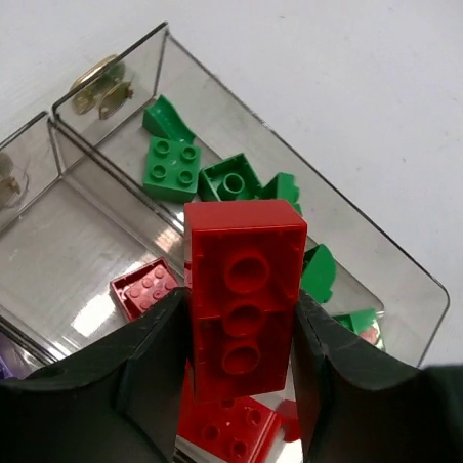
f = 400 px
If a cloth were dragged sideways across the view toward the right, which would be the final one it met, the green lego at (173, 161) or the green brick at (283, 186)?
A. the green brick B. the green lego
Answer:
A
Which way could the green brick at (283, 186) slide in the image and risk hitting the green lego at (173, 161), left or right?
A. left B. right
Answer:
A
